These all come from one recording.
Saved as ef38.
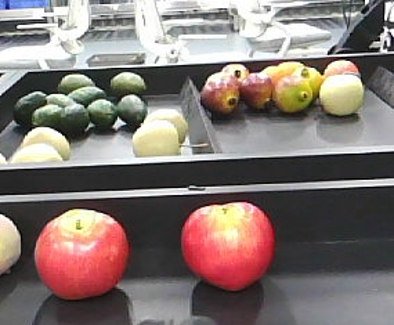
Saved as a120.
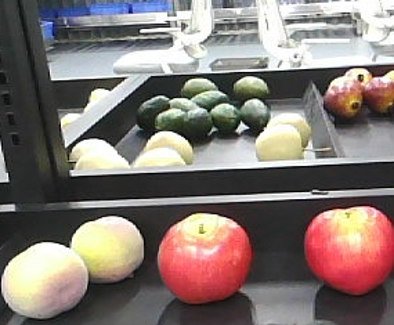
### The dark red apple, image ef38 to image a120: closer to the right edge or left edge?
right edge

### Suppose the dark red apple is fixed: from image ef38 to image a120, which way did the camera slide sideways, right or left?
left

